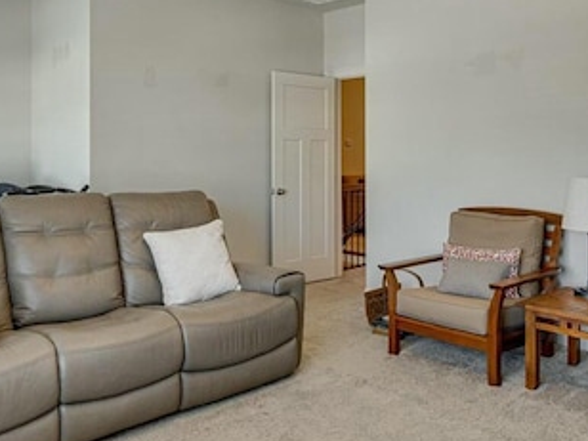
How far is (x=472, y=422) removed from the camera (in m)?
2.90

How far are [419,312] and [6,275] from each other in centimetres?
228

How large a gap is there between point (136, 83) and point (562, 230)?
11.0 feet

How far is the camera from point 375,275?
5210 millimetres

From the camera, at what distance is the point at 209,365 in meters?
3.07

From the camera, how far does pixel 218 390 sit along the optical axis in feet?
10.3

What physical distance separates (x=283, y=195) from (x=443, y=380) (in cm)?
280

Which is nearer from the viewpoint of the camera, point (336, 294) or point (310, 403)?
point (310, 403)

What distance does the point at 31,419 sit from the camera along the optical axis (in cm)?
255

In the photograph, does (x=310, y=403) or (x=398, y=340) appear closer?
(x=310, y=403)

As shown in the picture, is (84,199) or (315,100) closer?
(84,199)

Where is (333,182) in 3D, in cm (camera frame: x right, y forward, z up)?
(42, 626, 41)

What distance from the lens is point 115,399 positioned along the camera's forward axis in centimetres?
279

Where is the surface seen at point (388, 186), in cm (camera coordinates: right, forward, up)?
(81, 505, 30)

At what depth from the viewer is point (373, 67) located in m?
5.08

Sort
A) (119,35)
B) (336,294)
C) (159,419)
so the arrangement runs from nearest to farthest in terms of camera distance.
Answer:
1. (159,419)
2. (119,35)
3. (336,294)

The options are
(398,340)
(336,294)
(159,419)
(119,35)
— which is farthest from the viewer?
(336,294)

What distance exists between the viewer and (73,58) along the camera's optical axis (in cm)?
478

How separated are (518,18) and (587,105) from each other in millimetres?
816

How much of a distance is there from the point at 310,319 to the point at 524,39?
2619mm

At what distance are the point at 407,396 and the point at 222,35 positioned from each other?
3.53 meters

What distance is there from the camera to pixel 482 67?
430 cm

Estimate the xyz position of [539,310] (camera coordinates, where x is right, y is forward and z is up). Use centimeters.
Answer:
(135, 325, -49)
